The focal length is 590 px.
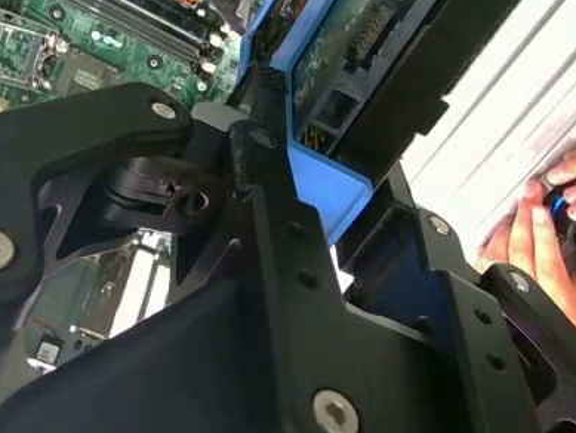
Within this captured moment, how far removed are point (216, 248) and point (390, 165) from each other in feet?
0.142

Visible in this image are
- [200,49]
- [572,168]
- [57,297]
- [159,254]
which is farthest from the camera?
[159,254]

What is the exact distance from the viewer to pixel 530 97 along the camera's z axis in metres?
0.466

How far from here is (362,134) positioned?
0.121 meters

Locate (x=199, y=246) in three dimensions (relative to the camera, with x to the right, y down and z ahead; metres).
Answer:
(-0.017, 0.006, 0.113)

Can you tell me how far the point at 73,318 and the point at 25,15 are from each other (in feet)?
0.725

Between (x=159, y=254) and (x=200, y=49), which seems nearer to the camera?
(x=200, y=49)

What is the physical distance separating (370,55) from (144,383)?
74 mm

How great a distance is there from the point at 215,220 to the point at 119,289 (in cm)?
39.2

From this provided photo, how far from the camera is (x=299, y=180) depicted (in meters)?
0.124

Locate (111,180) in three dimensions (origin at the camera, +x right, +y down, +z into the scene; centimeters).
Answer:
(-3.2, -0.7, 10.6)

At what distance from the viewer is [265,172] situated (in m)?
0.106

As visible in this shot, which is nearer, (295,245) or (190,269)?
(295,245)

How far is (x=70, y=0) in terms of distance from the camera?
15.46 inches

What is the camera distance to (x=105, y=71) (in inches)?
16.83

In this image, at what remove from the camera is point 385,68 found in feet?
0.368

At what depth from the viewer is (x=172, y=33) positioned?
40.4 centimetres

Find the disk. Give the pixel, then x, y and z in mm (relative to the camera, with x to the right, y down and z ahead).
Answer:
(400, 0), at (21, -40, 106)
